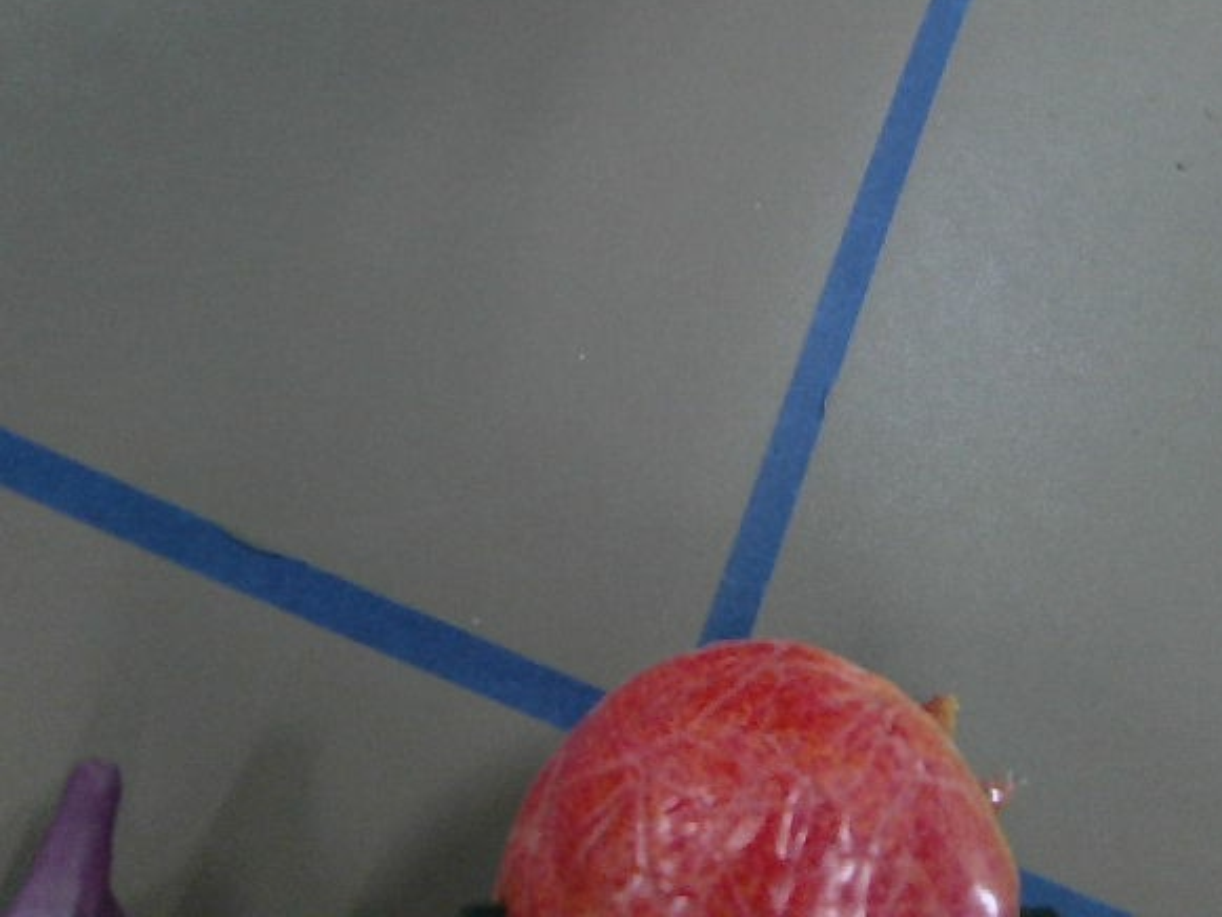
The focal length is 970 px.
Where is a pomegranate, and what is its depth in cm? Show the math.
Position in the image: (760, 779)
Endpoints: (539, 778), (974, 778)
Span in pixels = 974 - 539 = 435 px
Actual span: about 6.5 cm
Distance from the camera = focal length * actual span / span in pixels = 970 * 6.5 / 435 = 14.5 cm
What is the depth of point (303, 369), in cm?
20.4
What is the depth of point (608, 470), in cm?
20.9
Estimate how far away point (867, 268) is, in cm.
23.4
